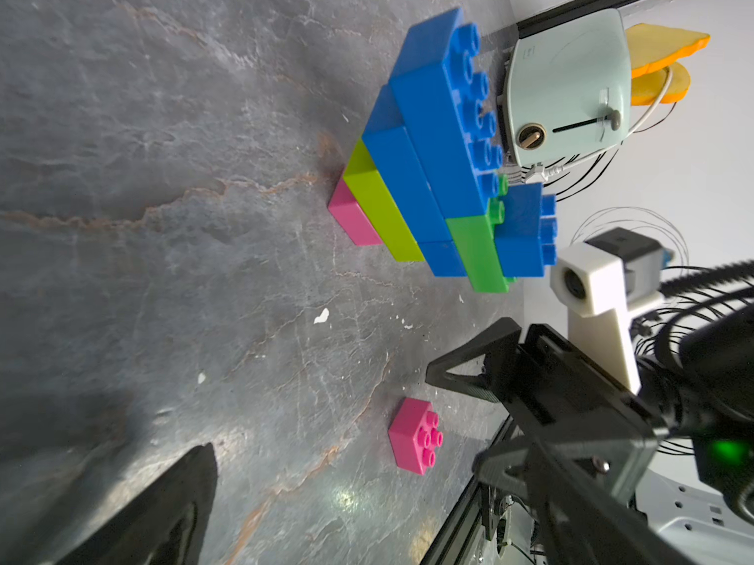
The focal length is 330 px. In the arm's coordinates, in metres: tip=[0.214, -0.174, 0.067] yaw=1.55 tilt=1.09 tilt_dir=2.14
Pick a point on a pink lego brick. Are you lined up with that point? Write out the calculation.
Pink lego brick: pixel (413, 435)
Going straight down, the gripper lands at: (237, 417)
Error right in the picture ≈ 0.117 m
Error up in the picture ≈ -0.044 m
Picture right, in the arm's axes = (cos(yaw), sin(yaw)) = (cos(1.55), sin(1.55)) = (0.021, 1.000)
Picture up, in the arm's axes = (-sin(yaw), cos(yaw)) = (-1.000, 0.021)
Move = error right * picture right + error up * picture up = 0.117 * (0.021, 1.000) + (-0.044) * (-1.000, 0.021) = (0.046, 0.116) m
Goal = tip + move = (0.214, -0.174) + (0.046, 0.116) = (0.260, -0.058) m
Distance to move = sqrt(0.046^2 + 0.116^2) = 0.125 m
Lined up (within 0.02 m)? 0.125 >= 0.02, so no
